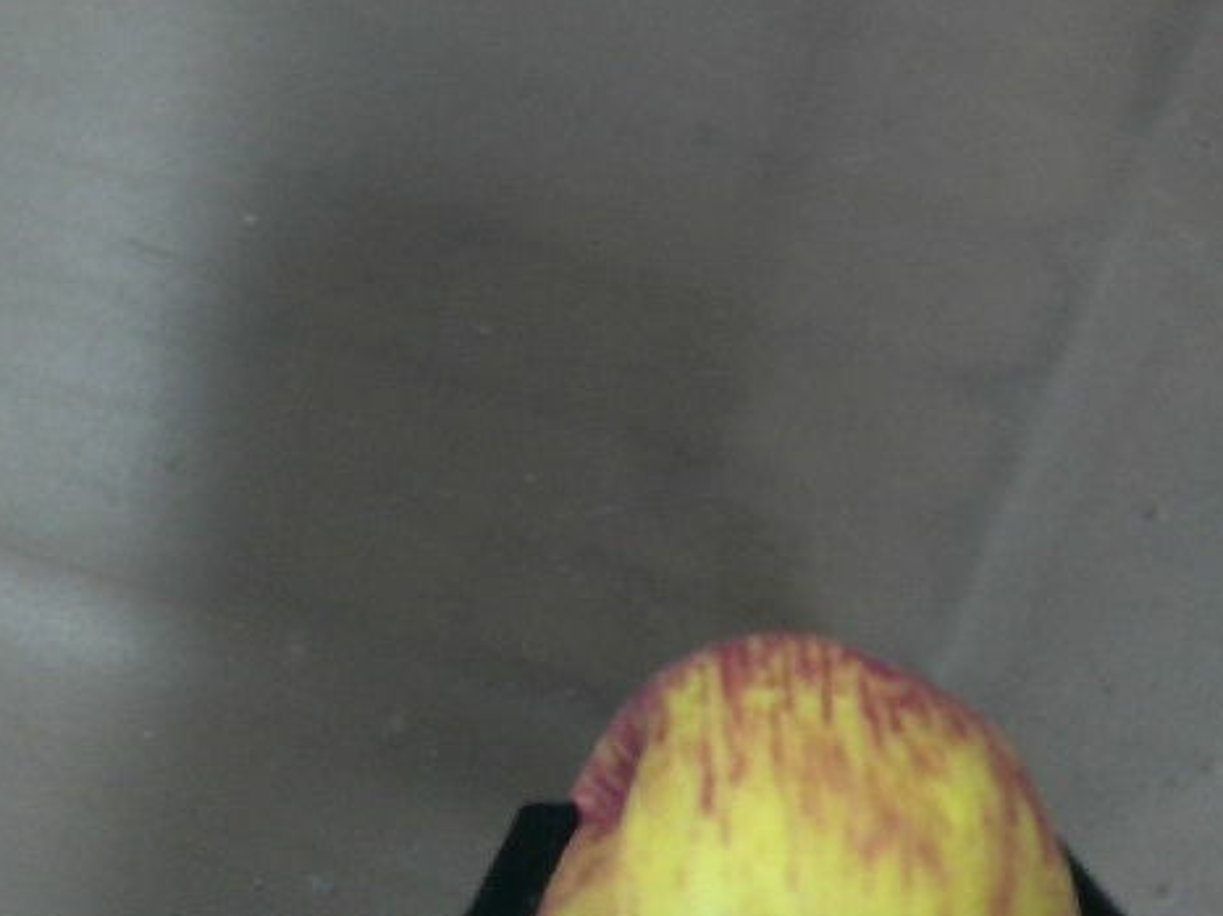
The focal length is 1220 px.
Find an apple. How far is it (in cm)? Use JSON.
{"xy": [809, 898], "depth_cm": 9.8}
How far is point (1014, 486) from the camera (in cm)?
16.2
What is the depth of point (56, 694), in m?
0.178
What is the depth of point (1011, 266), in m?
0.155
